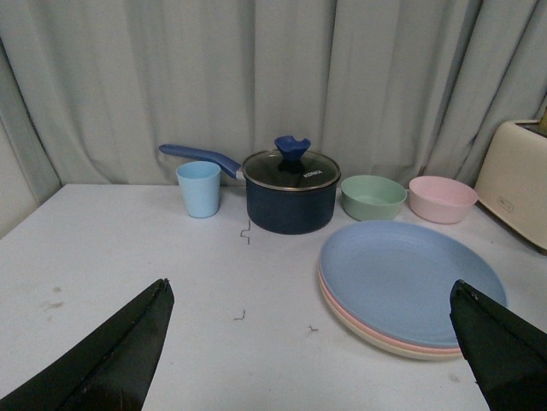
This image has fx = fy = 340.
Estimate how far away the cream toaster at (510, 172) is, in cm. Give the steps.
Actual size ≈ 18.9 cm
Edge pixels: (510, 122), (510, 227)
Apparent size = 227 − 122 = 105 px
Depth = focal length × actual size ÷ apparent size = 340 × 18.9 ÷ 105 = 61.2 cm
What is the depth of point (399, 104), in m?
0.617
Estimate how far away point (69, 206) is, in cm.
62.9
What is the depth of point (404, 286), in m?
0.456
